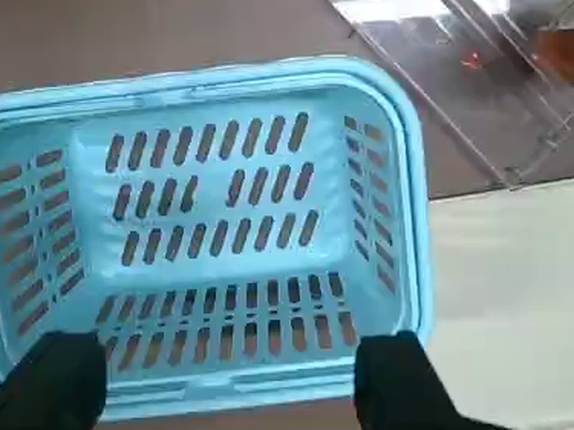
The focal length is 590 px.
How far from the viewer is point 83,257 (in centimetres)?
56.1

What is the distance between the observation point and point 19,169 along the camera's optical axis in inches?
18.12

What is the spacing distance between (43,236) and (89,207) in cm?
7.7

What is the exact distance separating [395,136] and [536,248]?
0.280 meters

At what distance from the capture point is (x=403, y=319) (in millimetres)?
429

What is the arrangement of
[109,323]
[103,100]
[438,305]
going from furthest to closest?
[438,305] > [109,323] > [103,100]

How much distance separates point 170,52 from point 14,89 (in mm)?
151

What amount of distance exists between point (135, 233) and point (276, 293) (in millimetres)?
148

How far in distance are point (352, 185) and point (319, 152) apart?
46 millimetres

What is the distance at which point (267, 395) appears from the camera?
42.6cm

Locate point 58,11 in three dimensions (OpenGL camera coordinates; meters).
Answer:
(-0.209, 0.186, -0.520)

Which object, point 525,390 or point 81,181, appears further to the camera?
point 525,390

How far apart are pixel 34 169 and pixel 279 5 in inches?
10.11

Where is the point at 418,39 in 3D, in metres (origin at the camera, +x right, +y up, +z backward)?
(0.121, 0.162, -0.535)

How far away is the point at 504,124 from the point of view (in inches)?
21.95

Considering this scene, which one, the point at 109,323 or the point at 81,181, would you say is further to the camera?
the point at 81,181

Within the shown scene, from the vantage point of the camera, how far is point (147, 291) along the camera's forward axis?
572 mm

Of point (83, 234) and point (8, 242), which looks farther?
point (83, 234)

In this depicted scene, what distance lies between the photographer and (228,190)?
0.566 m

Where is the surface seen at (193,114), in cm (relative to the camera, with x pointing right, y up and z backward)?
(-8.7, 9.5, -54.5)

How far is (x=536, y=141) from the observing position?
1.846 ft

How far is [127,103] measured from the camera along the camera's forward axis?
0.375 m

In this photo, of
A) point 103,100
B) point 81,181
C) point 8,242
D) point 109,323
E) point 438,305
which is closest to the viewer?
point 103,100
